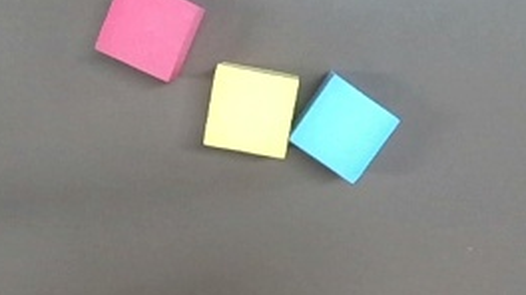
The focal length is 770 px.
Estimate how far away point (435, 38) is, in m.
0.613
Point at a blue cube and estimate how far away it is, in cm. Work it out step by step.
Location: (345, 126)
Opposite edges: (309, 105), (376, 152)
Size in the image = sqrt((376 - 309)**2 + (152 - 105)**2) = 82 px
Physical size ~ 6.1 cm
Depth = focal length * physical size / size in the image = 770 * 6.1 / 82 = 57.3 cm
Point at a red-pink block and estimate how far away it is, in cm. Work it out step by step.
Location: (152, 22)
Opposite edges: (109, 10), (190, 45)
Size in the image = sqrt((190 - 109)**2 + (45 - 10)**2) = 88 px
Physical size ~ 6.3 cm
Depth = focal length * physical size / size in the image = 770 * 6.3 / 88 = 55.1 cm
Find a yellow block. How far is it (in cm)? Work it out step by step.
Location: (254, 100)
Opposite edges: (209, 102), (291, 117)
Size in the image = sqrt((291 - 209)**2 + (117 - 102)**2) = 83 px
Physical size ~ 6.2 cm
Depth = focal length * physical size / size in the image = 770 * 6.2 / 83 = 57.5 cm
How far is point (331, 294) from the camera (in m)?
0.663
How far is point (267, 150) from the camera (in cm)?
57.7
